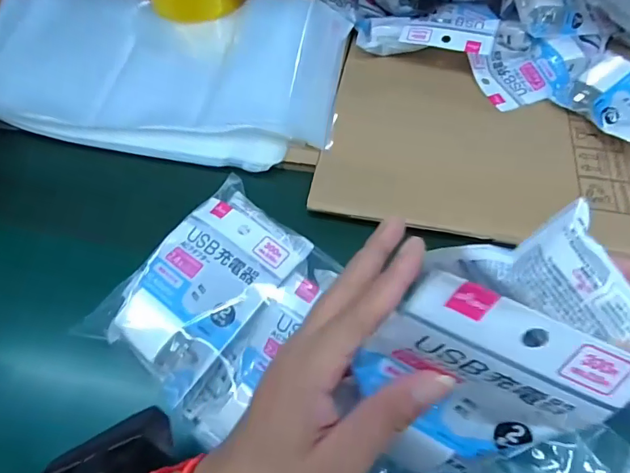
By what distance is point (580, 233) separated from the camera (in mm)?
185

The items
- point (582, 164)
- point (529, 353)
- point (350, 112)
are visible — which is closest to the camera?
point (529, 353)

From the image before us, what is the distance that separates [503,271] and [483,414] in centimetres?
6.6

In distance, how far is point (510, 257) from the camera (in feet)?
0.694

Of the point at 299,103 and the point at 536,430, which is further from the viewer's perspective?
the point at 299,103

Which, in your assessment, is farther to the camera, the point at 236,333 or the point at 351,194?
the point at 351,194

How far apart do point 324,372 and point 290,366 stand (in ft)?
0.055

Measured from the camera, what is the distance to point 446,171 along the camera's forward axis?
1.643 ft

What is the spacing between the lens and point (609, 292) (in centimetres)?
18.8

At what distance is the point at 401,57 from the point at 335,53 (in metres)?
0.077

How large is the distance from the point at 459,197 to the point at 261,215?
0.241 m

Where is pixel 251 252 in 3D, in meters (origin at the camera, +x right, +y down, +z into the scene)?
(-0.047, 0.011, 0.339)

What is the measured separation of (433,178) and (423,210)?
3.7cm

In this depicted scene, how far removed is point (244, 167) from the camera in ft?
1.434

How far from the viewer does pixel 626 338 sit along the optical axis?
0.627 ft

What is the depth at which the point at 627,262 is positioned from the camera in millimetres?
207

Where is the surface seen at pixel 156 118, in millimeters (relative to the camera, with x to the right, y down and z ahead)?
(-159, -119, 446)

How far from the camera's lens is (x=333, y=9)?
521 millimetres

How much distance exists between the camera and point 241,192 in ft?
1.329

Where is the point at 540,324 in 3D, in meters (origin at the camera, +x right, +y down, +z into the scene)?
(0.083, 0.032, 0.170)

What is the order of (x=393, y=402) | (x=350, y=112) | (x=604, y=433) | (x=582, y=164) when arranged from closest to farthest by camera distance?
(x=393, y=402), (x=604, y=433), (x=582, y=164), (x=350, y=112)

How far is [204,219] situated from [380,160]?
22.9 centimetres

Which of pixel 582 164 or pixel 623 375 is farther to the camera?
pixel 582 164
